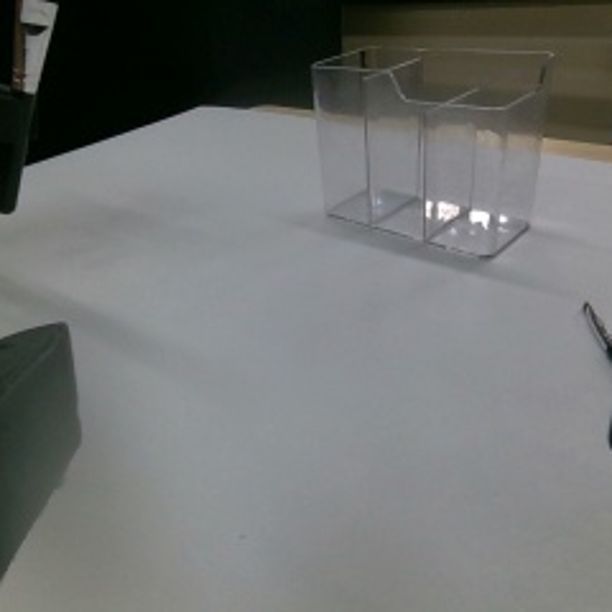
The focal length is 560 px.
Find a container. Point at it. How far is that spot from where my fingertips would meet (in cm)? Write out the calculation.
Where the fingertips would meet: at (336, 337), depth: about 11.2 cm
Container: at (429, 146), depth: about 30.5 cm
Ahead = object depth - fingertip depth = 30.5 - 11.2 = 19.3 cm
Right of the fingertips: about 6.7 cm
Down from the fingertips: about -9.4 cm
Straight-line distance = sqrt(ahead^2 + right^2 + down^2) = sqrt(19.3^2 + 6.7^2 + (-9.4)^2) = 22.5 cm
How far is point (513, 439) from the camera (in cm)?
20.6
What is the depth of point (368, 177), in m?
0.345
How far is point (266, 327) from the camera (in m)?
0.287
